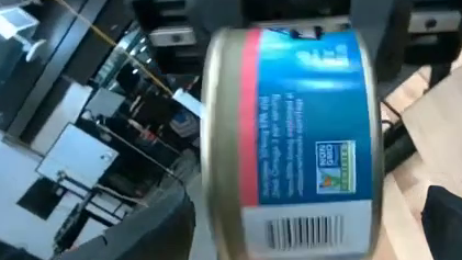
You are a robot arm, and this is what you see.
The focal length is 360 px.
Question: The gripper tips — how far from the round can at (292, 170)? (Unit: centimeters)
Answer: 2.2 cm

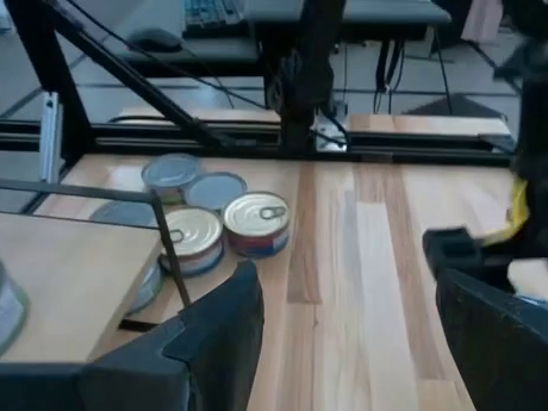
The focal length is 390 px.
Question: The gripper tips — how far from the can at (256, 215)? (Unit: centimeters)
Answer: 38.5 cm

